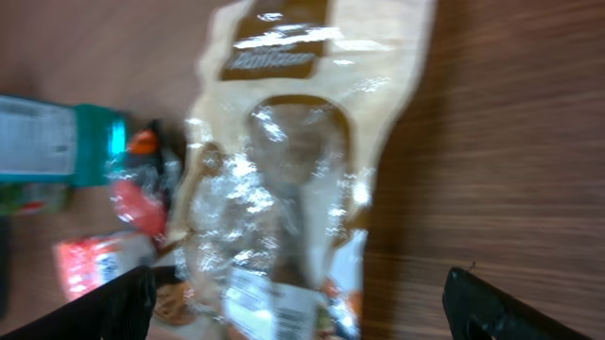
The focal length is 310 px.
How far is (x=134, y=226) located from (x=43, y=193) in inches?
7.63

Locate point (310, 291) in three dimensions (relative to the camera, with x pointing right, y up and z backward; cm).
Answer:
(0.5, -5.7, -14.4)

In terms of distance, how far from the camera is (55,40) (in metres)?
0.398

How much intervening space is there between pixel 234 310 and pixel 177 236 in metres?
0.076

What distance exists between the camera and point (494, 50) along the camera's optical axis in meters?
0.128

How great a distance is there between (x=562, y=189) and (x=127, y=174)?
0.247 m

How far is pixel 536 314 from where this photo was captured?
0.210 ft

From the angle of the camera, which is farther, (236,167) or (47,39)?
(47,39)

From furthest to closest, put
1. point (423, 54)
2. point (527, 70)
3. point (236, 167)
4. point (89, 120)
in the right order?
point (89, 120), point (236, 167), point (423, 54), point (527, 70)

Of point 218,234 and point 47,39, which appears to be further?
point 47,39

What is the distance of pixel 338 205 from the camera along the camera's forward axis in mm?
138

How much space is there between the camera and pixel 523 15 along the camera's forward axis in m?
0.123

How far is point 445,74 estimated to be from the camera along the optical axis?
0.454 feet

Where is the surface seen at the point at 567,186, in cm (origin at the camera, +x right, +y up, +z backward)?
(10.0, -0.6, -11.4)

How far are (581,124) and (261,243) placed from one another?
14.5cm

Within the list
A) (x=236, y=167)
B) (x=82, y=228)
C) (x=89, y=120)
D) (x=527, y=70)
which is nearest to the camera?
(x=527, y=70)

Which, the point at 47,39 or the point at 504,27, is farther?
the point at 47,39

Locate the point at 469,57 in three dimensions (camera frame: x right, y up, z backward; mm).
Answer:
(74, 49, -133)

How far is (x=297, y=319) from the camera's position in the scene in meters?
0.143

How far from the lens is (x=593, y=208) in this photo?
4.32 inches

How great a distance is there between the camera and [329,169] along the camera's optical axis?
0.141 metres

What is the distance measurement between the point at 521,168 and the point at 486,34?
0.059 metres

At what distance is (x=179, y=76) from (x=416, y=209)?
20.7cm
